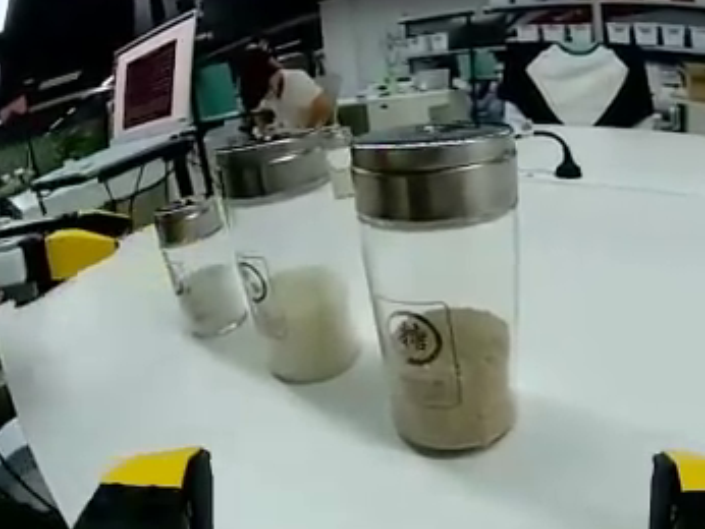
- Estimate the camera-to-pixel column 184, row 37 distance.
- About 714 mm
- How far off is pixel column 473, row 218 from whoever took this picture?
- About 118 mm
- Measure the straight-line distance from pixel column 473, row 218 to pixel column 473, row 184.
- About 10 mm
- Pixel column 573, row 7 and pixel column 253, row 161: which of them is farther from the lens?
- Pixel column 573, row 7
